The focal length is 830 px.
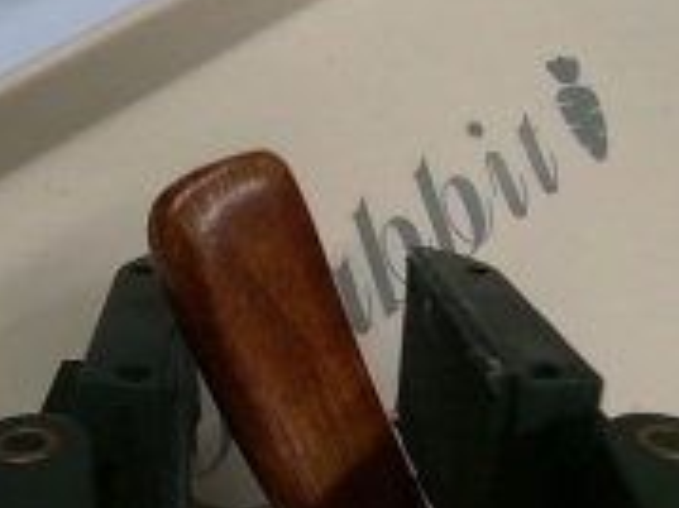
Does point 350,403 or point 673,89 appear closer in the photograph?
point 350,403

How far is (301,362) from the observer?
0.078 metres

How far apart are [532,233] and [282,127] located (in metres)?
0.044

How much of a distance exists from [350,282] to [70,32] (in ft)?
0.195

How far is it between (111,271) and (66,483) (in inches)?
2.19

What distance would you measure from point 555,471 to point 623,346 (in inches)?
2.58

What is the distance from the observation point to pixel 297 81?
0.135m

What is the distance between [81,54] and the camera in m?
0.113

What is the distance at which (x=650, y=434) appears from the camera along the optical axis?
7.5cm

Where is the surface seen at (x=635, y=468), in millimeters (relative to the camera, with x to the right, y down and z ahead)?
(24, 18, 69)

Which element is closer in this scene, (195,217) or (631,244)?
(195,217)

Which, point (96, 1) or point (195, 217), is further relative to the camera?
point (96, 1)

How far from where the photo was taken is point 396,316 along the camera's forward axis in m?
0.125

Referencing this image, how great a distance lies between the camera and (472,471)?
7.9 centimetres

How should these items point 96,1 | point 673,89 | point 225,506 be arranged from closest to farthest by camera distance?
1. point 225,506
2. point 96,1
3. point 673,89

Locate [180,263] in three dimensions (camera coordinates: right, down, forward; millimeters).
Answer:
(-15, 1, 75)

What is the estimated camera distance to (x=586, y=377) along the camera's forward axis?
0.244ft

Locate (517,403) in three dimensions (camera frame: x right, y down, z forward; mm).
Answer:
(15, 13, 73)

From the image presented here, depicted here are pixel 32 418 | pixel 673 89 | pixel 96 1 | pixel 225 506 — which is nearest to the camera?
pixel 32 418

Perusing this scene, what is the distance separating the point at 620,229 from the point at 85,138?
0.290 feet

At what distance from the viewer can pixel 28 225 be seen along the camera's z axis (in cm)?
11.3

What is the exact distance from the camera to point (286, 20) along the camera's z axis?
13.8 cm

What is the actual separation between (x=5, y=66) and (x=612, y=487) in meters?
0.104
